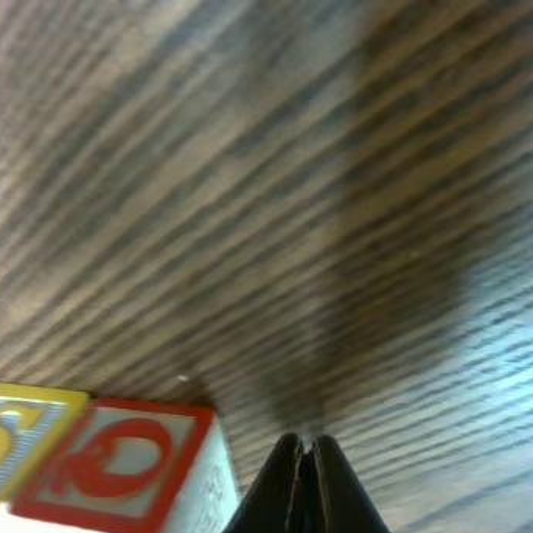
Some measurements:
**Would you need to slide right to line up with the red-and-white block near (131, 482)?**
Nope

